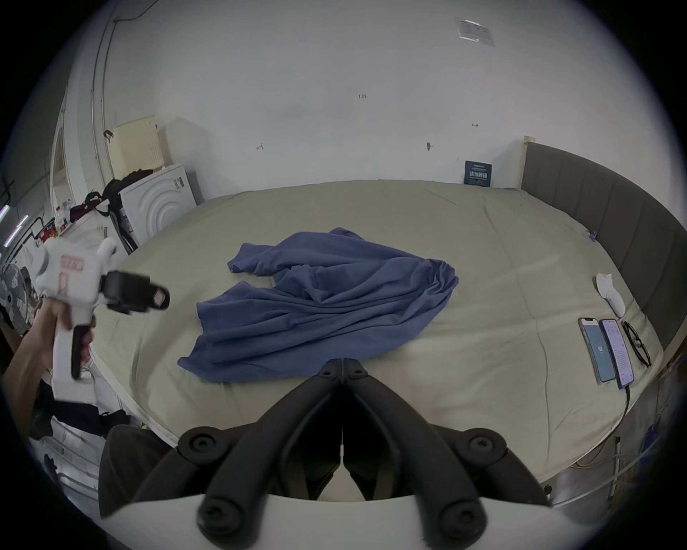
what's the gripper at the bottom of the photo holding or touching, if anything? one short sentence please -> it isn't holding anything.
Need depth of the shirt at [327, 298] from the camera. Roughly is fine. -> Approx. 0.29 metres
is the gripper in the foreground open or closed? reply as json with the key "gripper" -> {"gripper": "closed"}
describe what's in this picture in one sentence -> a crumpled piece of blue fabric lies on a bed-like surface with a pale greenish cover, with two phones and a pair of glasses off to the right, a person's hand holding a white device on the left, and black gripper fingers in the foreground.
